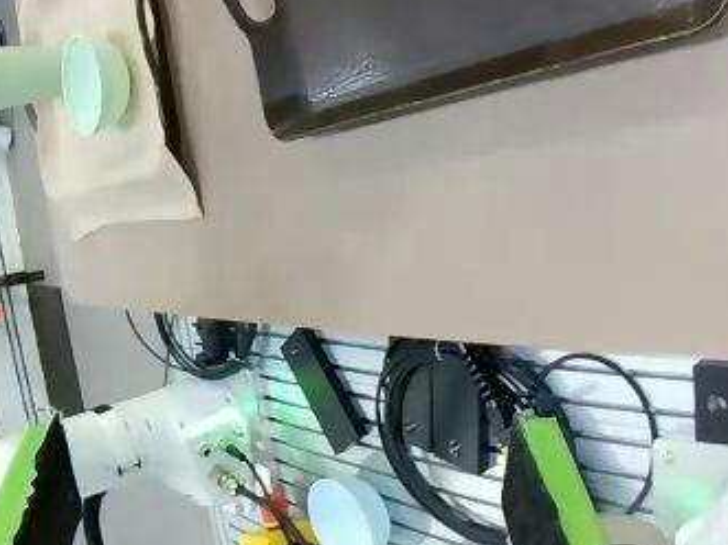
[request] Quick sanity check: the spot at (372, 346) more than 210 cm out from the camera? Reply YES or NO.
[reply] NO
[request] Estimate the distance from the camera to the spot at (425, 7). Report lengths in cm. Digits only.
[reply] 49.6
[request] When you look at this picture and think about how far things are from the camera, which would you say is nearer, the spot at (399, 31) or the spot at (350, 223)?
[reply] spot at (399, 31)
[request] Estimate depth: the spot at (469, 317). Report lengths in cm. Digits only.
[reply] 53.5
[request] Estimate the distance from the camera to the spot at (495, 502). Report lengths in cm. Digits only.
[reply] 76.2
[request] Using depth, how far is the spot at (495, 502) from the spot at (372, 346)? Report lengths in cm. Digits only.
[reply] 21.6
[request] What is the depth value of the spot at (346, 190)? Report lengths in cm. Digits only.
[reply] 60.6
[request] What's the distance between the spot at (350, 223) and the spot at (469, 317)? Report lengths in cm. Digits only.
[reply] 13.0
